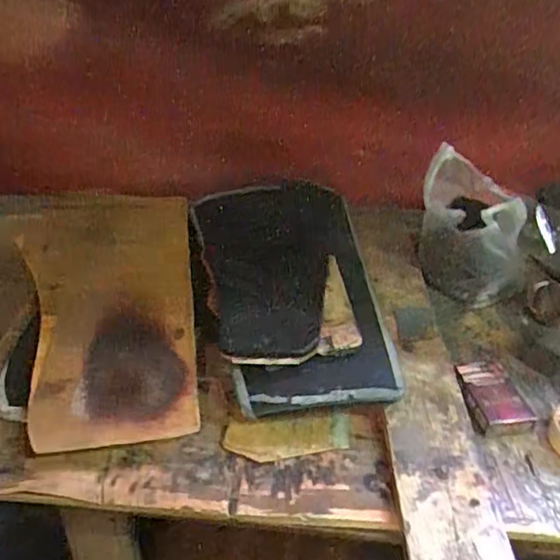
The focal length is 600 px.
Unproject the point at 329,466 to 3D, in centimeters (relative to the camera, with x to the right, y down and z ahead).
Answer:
(5.1, 19.2, 61.8)

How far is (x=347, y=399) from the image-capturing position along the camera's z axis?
2.110 ft

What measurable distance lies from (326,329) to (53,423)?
1.020ft

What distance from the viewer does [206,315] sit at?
0.854 m

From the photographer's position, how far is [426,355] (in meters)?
0.724

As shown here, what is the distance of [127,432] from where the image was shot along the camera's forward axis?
0.608 m

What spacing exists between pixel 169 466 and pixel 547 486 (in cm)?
38.7

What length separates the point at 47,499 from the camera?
1.902ft

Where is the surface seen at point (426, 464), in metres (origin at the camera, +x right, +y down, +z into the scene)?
(0.144, 0.181, 0.590)

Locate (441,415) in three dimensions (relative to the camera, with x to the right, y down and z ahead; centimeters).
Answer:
(17.2, 14.5, 64.3)

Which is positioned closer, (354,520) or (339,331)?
(354,520)

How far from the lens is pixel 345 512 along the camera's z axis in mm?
574

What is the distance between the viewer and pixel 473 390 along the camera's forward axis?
0.685 meters

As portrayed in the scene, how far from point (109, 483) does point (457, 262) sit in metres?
0.505

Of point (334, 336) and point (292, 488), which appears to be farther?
point (334, 336)

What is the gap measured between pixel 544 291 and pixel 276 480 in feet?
1.450

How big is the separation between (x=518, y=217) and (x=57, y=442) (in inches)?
24.36

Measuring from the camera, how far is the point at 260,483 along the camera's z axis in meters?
0.603

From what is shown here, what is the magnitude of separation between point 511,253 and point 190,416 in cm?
46.9

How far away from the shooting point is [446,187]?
2.843ft
